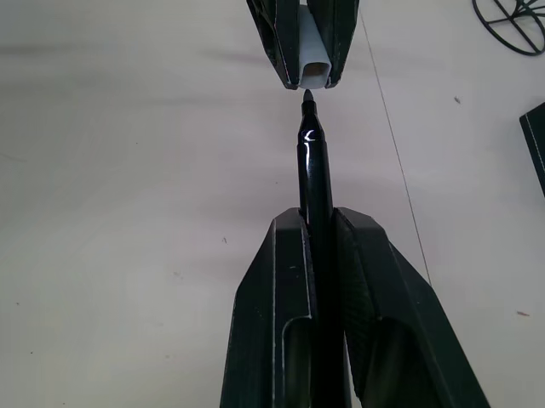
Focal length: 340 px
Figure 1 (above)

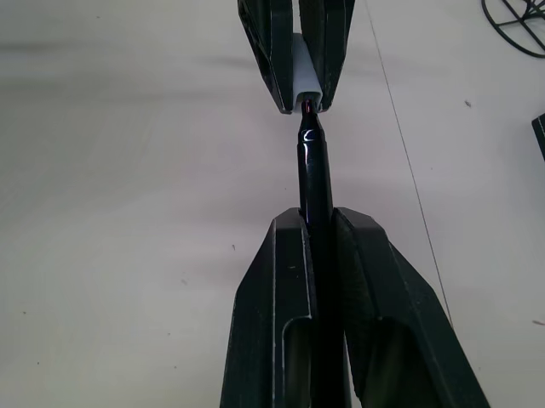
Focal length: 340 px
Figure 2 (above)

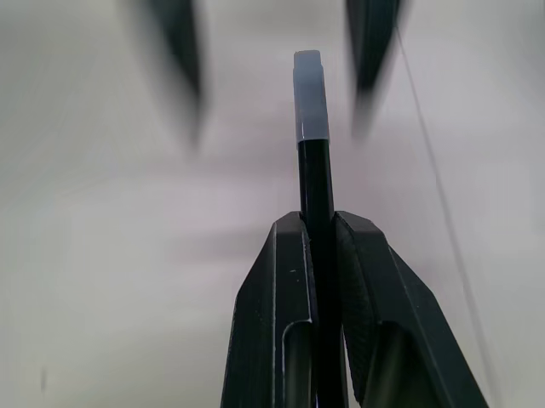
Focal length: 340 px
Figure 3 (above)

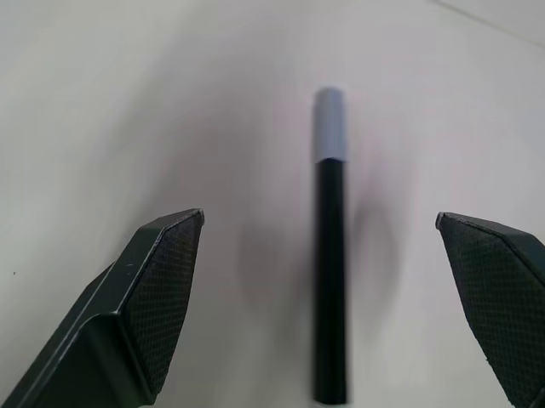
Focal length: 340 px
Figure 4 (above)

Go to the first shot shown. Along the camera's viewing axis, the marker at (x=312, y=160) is ten centimetres out.
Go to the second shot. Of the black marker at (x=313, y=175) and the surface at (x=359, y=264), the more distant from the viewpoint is the black marker at (x=313, y=175).
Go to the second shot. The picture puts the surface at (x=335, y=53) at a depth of eleven centimetres.
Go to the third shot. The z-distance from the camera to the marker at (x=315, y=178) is nine centimetres.
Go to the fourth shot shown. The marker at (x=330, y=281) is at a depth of twelve centimetres.
